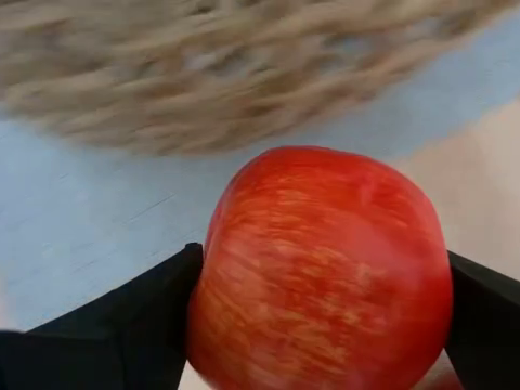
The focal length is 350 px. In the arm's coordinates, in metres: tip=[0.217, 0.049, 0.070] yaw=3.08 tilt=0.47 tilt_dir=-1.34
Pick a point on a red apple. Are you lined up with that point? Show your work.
Red apple: pixel (322, 299)
Going straight down, the gripper lands at: (316, 256)
Gap right in the picture ≈ 0.003 m
Gap up in the picture ≈ -0.007 m
Picture right, in the arm's axes = (cos(yaw), sin(yaw)) = (cos(3.08), sin(3.08)) = (-0.998, 0.062)
Picture up, in the arm's axes = (-sin(yaw), cos(yaw)) = (-0.062, -0.998)
Move = gap right * picture right + gap up * picture up = 0.003 * (-0.998, 0.062) + (-0.007) * (-0.062, -0.998) = (-0.003, 0.007) m
Target = tip + move = (0.217, 0.049) + (-0.003, 0.007) = (0.214, 0.056) m
Length of the move = sqrt((-0.003)^2 + 0.007^2) = 0.008 m
Lined up (within 0.02 m)? 0.008 < 0.02, so yes
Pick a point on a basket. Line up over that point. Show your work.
Basket: pixel (225, 72)
Going straight down, the gripper lands at: (316, 256)
Gap right in the picture ≈ -0.021 m
Gap up in the picture ≈ 0.048 m
Picture right, in the arm's axes = (cos(yaw), sin(yaw)) = (cos(3.08), sin(3.08)) = (-0.998, 0.062)
Picture up, in the arm's axes = (-sin(yaw), cos(yaw)) = (-0.062, -0.998)
Move = gap right * picture right + gap up * picture up = -0.021 * (-0.998, 0.062) + 0.048 * (-0.062, -0.998) = (0.018, -0.049) m
Target = tip + move = (0.217, 0.049) + (0.018, -0.049) = (0.235, 0.000) m
Length of the move = sqrt(0.018^2 + (-0.049)^2) = 0.052 m
Already lined up (within 0.02 m)? 0.052 >= 0.02, so no
